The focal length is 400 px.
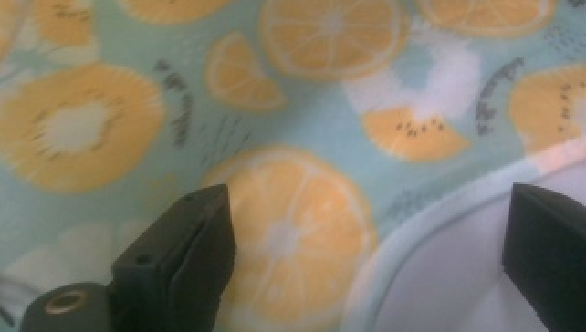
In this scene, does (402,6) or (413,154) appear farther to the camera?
(402,6)

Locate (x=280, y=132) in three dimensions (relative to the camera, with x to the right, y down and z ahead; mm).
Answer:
(-4, -10, 120)

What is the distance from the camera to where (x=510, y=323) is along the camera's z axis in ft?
0.31

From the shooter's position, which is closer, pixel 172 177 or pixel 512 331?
pixel 512 331

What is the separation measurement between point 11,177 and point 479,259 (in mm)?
132

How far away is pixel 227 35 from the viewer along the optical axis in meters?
0.14

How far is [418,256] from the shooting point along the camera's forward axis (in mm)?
102

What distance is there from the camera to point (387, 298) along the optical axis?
99 millimetres

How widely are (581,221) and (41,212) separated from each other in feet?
0.43

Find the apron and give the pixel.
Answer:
[309, 103]

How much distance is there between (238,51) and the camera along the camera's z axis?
0.437ft

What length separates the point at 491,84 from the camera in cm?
12.0

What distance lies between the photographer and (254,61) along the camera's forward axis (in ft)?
0.43

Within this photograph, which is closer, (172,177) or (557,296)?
(557,296)

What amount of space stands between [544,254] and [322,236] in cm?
5.3

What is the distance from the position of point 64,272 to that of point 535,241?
0.11 meters

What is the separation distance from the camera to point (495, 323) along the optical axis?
0.09 m

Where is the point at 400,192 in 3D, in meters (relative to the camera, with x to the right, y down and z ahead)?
(0.030, 0.007, 0.109)
